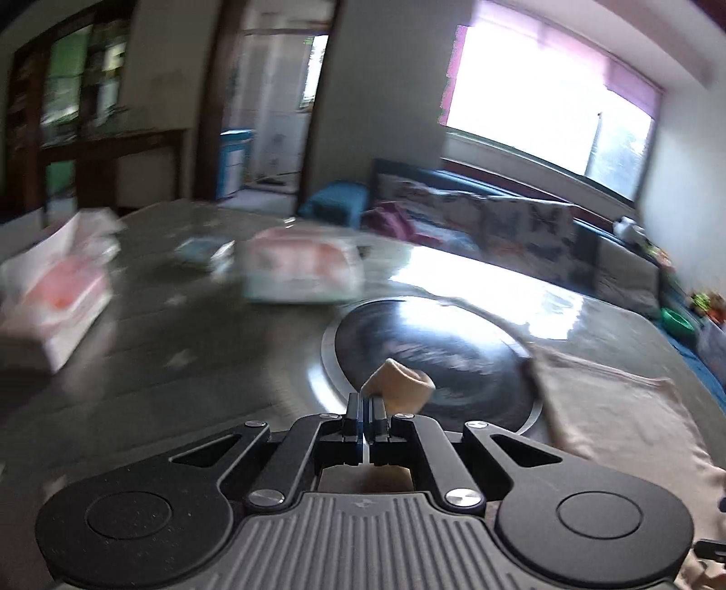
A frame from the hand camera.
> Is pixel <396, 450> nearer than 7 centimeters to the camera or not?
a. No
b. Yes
a
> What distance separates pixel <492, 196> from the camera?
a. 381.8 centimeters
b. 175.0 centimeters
b
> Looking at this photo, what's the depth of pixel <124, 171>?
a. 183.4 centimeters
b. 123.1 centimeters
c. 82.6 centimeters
a
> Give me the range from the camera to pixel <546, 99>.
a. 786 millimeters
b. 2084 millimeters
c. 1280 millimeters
b
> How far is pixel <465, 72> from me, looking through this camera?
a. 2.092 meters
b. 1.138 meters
a
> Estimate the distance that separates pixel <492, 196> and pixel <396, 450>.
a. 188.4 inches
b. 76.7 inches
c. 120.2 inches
b
